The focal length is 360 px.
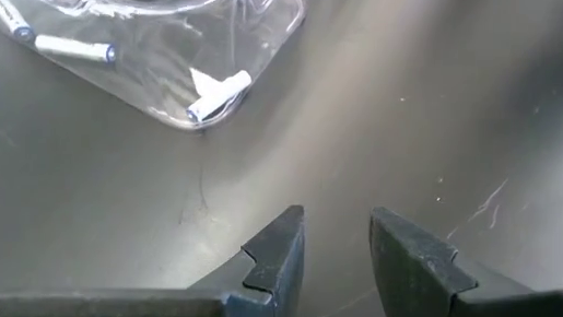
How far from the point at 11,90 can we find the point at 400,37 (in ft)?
0.89

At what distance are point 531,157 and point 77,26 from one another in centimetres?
32.9

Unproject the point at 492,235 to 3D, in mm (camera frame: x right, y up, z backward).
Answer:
(133, -49, -213)

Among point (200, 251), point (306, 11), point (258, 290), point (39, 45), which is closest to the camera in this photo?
point (258, 290)

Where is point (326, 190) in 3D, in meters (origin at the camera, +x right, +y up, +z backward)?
(0.028, -0.020, -0.216)

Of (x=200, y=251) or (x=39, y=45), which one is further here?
(x=39, y=45)

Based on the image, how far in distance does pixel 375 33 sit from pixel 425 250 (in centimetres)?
23.7

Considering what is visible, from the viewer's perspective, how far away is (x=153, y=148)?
0.719 feet

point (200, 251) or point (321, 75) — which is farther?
point (321, 75)

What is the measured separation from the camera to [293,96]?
243 millimetres

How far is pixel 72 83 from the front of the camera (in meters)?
0.23

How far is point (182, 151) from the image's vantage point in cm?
21.9

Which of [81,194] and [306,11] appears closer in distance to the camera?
[81,194]

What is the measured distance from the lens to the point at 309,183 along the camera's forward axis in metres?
0.22

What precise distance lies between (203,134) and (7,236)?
11.5 cm

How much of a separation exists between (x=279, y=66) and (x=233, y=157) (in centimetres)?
7.8

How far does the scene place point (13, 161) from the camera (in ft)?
0.69

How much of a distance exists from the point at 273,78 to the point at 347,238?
0.392ft

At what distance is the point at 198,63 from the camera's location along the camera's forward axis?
0.24 meters

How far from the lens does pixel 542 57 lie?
0.28m

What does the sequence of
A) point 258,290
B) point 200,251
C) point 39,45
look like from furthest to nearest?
point 39,45 → point 200,251 → point 258,290

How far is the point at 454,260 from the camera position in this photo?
0.07 metres

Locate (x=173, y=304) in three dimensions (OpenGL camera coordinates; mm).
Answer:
(-11, -14, -35)
